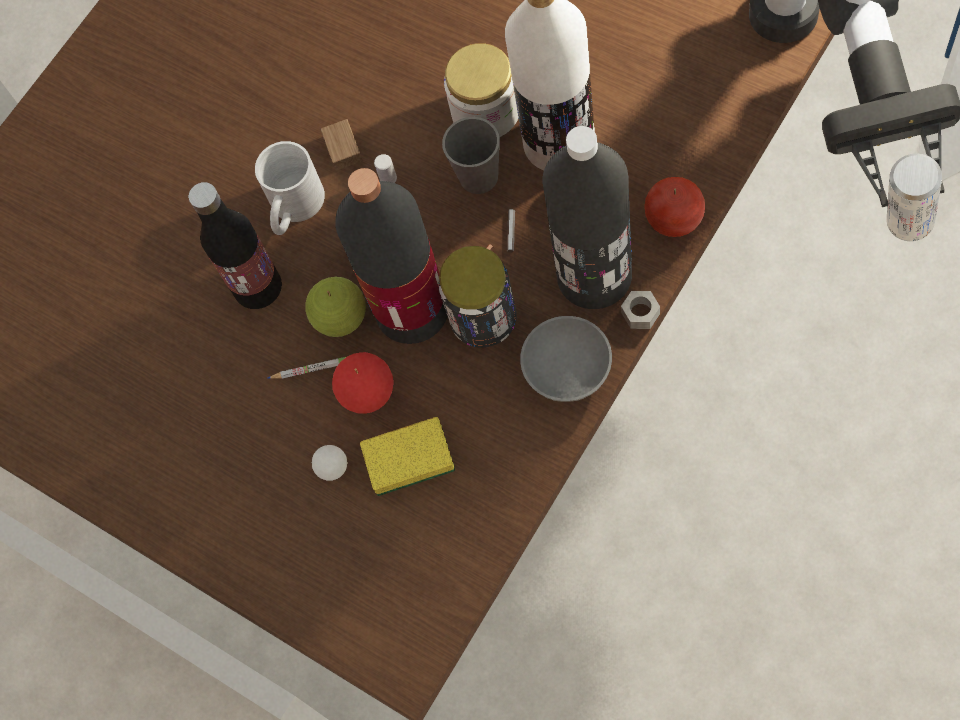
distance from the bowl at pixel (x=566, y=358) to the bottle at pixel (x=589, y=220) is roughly 0.8 feet
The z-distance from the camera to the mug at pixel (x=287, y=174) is 5.9 feet.
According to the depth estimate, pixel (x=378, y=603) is 5.3 feet from the camera.
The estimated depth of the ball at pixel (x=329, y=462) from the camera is 5.4 feet.
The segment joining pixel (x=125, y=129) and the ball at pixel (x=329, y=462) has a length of 1.8 feet.
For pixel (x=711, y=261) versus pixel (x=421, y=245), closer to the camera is pixel (x=421, y=245).
